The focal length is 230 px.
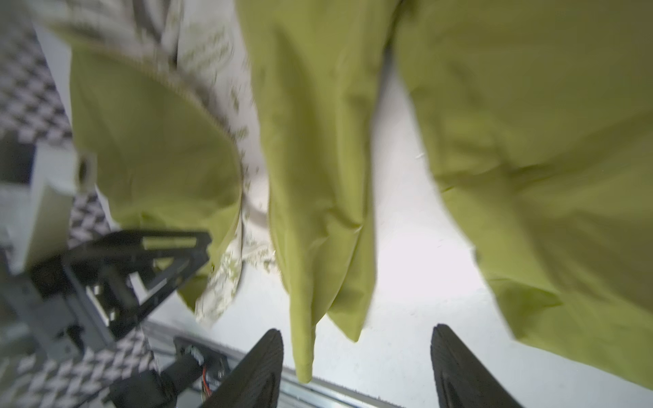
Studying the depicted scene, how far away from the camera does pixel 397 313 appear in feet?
0.812

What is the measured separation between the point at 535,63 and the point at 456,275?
159 mm

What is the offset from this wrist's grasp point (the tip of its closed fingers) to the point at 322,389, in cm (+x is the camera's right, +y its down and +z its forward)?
(-2.7, 18.6, 22.8)

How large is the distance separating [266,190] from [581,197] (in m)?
0.291

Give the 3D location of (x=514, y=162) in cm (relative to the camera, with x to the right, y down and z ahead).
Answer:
(12.2, -3.3, 16.2)

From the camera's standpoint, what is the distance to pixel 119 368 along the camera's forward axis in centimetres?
62.2

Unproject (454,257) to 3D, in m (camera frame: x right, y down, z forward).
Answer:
(0.102, 0.039, 0.207)

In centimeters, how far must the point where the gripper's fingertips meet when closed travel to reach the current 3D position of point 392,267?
15.4

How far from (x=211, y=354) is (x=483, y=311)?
51.0cm

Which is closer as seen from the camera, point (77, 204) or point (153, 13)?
point (153, 13)

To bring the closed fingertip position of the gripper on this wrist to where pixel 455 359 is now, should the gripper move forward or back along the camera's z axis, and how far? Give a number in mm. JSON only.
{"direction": "back", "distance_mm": 21}

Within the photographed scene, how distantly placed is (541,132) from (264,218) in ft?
0.943

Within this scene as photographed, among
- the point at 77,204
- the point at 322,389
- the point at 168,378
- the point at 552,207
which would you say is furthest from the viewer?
the point at 77,204

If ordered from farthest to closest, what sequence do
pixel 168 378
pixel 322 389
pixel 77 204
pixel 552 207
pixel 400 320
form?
pixel 77 204, pixel 322 389, pixel 400 320, pixel 552 207, pixel 168 378

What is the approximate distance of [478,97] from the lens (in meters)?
0.162

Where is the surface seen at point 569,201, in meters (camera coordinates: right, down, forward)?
(0.148, -0.006, 0.149)

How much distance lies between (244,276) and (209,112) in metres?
0.233

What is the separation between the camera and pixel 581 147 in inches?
5.66

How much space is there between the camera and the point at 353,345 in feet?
0.940

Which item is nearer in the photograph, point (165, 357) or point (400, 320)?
point (400, 320)

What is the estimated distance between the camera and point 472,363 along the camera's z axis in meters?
0.070

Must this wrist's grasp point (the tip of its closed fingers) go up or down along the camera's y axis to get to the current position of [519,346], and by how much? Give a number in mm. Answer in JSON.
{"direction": "down", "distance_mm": 58}

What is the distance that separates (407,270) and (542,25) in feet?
0.642

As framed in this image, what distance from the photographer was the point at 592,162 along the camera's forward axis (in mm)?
141

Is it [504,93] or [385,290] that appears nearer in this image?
[504,93]

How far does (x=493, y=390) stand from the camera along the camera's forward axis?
0.204 feet

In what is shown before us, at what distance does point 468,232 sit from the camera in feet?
0.596
